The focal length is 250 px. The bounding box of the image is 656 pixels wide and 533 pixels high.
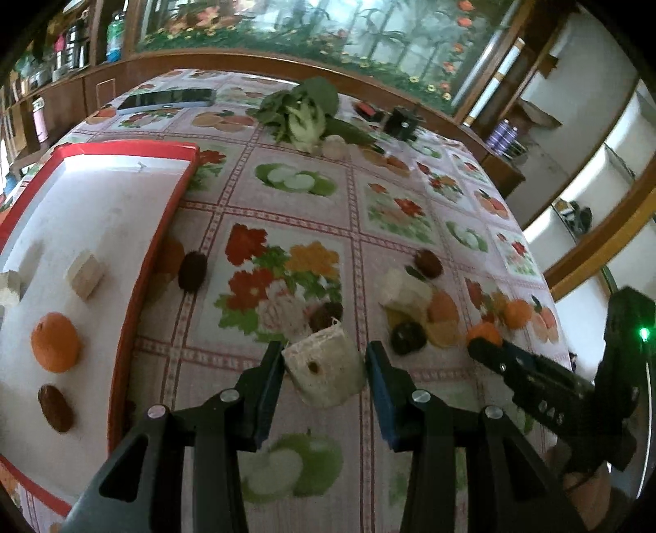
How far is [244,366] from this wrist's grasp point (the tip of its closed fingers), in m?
0.050

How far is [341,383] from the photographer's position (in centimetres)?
9.3

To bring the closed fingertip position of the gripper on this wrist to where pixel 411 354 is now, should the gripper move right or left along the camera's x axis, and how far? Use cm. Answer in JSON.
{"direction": "right", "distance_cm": 6.7}

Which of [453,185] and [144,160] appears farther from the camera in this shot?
[453,185]

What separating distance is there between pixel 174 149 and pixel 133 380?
0.648ft

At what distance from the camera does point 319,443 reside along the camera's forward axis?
0.127 metres

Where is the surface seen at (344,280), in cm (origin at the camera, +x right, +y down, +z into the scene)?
(1.6, -0.2, 19.5)

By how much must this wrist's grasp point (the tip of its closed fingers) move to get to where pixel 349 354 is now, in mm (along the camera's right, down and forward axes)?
(10, -6, -33)

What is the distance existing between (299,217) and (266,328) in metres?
0.106

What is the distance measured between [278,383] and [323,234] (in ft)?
0.475

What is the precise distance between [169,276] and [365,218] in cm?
18.3

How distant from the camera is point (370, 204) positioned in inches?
10.14

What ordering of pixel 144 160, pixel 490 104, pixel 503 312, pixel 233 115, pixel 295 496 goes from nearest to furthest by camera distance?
1. pixel 295 496
2. pixel 144 160
3. pixel 503 312
4. pixel 233 115
5. pixel 490 104

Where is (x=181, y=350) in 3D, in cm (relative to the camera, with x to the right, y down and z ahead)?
(-8.5, 4.0, 12.9)

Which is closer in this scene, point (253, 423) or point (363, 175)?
point (253, 423)

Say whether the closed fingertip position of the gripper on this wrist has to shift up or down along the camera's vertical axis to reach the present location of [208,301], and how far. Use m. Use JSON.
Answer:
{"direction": "up", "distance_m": 0.023}

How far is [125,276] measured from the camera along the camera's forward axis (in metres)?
0.134

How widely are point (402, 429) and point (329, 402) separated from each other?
0.037 m

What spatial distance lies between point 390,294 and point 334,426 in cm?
10.1

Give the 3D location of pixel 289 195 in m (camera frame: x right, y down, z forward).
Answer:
(-0.033, -0.081, 0.225)

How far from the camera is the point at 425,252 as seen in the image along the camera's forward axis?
0.224 metres

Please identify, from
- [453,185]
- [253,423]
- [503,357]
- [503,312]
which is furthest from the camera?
[453,185]

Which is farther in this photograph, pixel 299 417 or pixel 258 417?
pixel 299 417

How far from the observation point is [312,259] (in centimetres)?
19.5

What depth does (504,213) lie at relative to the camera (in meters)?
0.388

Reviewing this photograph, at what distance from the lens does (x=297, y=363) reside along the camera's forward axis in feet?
0.312

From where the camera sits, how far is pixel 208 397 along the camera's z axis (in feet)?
0.398
